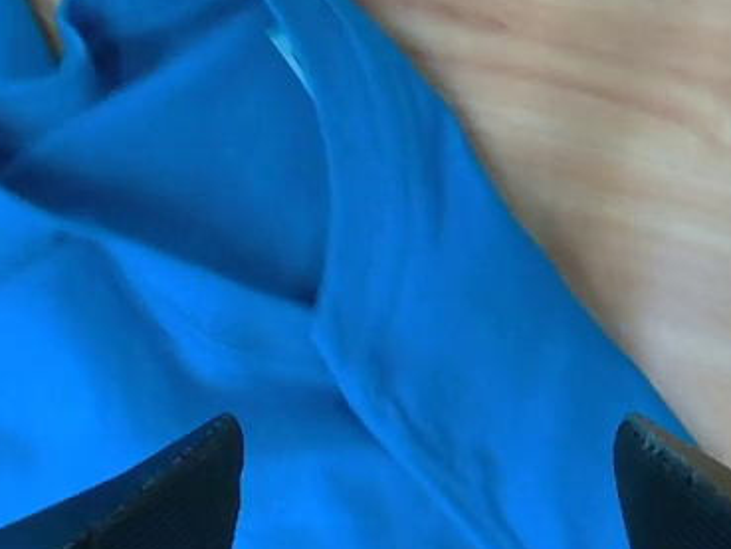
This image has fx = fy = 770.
What depth does the camera see the spot at (x=494, y=546) at?

Close to 21.8 centimeters.

What depth does the camera see the spot at (x=104, y=209) at?

Close to 21.2 centimeters.

What depth does the camera see the spot at (x=155, y=171) at?

Close to 21.4 centimeters.

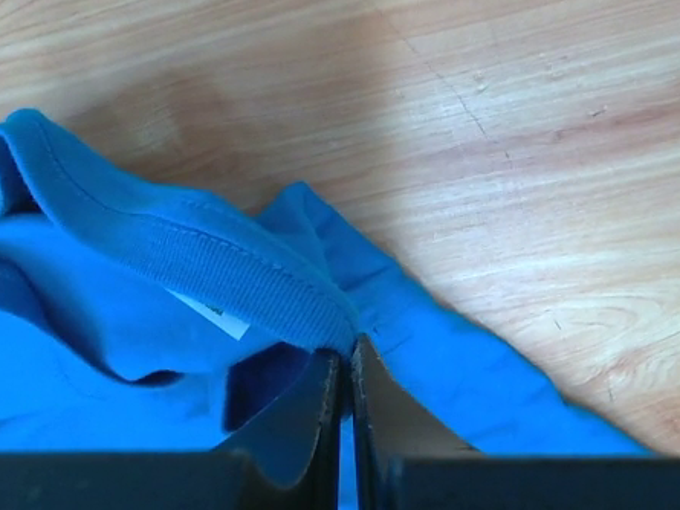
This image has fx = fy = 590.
What depth does the camera see the spot at (x=497, y=420) at?

Close to 25.2 centimeters.

What depth does the camera see the spot at (x=255, y=438) at?

Close to 8.1 centimeters.

What depth does the camera see the spot at (x=6, y=100) at?

Close to 23.1 centimeters.

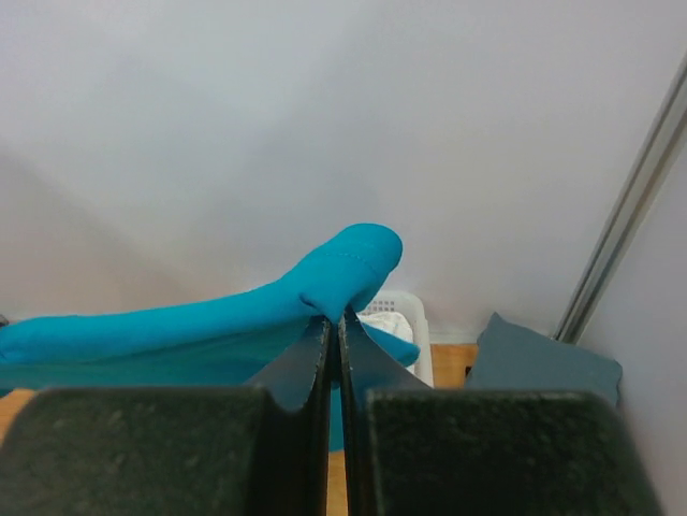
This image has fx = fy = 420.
What depth does the camera see the spot at (x=194, y=369) at?

Close to 16.0 centimeters.

What depth does the camera see the spot at (x=332, y=65) at?

Close to 47.9 centimeters.

What depth does the camera see the spot at (x=639, y=402) at?

Close to 56.4 centimeters.

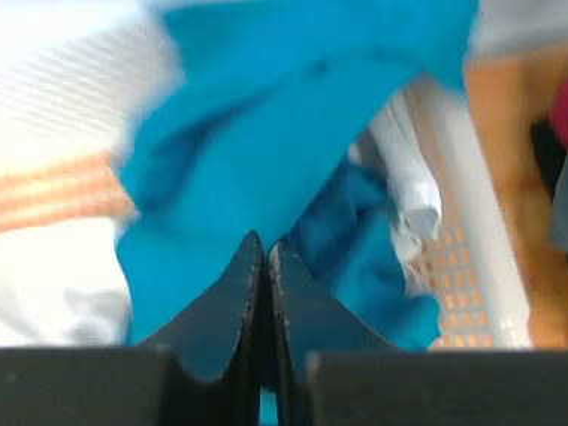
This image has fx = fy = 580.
What depth does the camera see the spot at (x=42, y=6) at?

Close to 28.8 centimeters.

What depth does the camera see the spot at (x=72, y=100) at?

Close to 35.8 centimeters.

What depth does the camera see the spot at (x=423, y=307) at?

Close to 29.7 centimeters.

